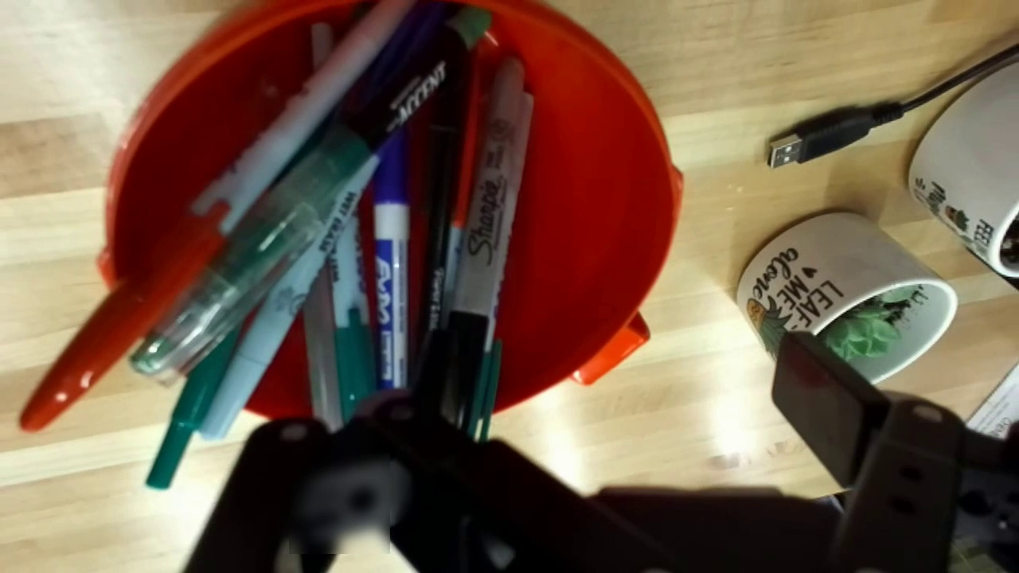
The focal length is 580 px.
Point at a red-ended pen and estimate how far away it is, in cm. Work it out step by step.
Location: (139, 301)
Edge pixels: (199, 197), (233, 228)
Size in the image = √((233 - 199)² + (228 - 197)²) = 46 px
Actual size ≈ 1.0 cm
Depth = focal length · actual size / size in the image = 580 · 1.0 / 46 = 12.6 cm
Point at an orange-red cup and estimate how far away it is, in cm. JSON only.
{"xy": [603, 180], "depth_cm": 18.4}
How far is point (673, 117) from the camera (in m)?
0.228
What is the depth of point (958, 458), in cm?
9.9
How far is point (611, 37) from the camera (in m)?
0.200
